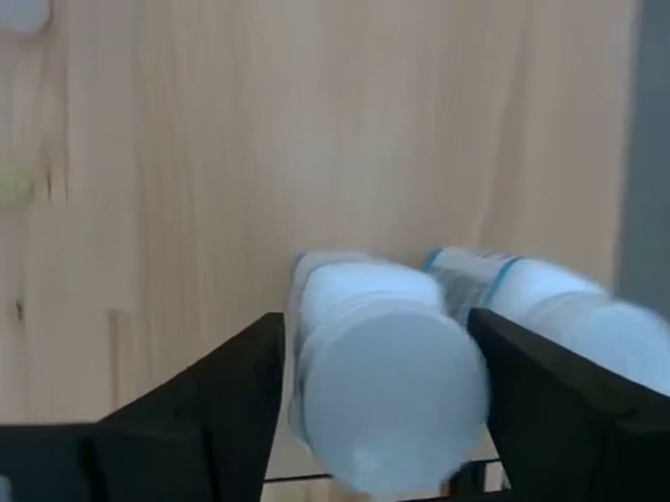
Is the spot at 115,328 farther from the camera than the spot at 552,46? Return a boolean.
True
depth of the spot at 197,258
I'd estimate 15.8 cm.
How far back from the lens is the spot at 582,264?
Roughly 19.1 cm.
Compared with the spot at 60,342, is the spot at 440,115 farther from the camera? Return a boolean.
False
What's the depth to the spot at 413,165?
Estimated at 17.2 cm.
